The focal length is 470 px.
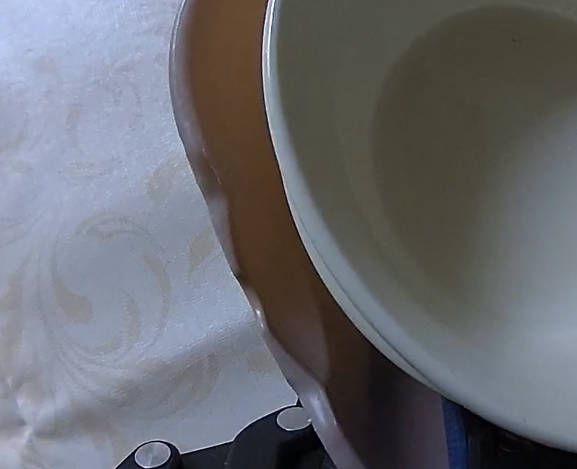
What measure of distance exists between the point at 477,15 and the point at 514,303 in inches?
2.75

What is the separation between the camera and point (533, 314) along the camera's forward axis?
0.089 m

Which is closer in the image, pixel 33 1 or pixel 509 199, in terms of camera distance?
pixel 509 199

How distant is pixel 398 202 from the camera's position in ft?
0.319

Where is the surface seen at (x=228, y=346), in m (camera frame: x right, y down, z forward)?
(-0.018, 0.031, 0.130)

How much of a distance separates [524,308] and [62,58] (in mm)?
164

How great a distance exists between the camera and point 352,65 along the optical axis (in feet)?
0.295

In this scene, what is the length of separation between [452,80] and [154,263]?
0.096 meters

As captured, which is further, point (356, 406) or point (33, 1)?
point (33, 1)

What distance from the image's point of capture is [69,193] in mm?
140

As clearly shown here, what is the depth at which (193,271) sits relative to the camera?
133 mm

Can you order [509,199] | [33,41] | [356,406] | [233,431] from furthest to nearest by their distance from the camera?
[33,41] → [233,431] → [509,199] → [356,406]

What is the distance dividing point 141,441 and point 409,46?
0.133 meters

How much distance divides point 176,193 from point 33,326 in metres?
0.067

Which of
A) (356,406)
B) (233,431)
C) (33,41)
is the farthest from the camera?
(33,41)

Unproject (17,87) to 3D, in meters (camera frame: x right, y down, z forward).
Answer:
(-0.104, -0.050, 0.147)

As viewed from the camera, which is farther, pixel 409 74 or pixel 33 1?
pixel 33 1

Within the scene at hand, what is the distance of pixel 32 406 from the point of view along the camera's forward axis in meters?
0.134

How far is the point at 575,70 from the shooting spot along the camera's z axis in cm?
9.7

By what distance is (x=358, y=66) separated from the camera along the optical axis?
92 mm

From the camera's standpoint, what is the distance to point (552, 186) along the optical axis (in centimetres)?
9.6

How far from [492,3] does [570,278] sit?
0.230 ft

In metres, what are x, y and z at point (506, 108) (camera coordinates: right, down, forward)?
(0.050, -0.030, 0.099)
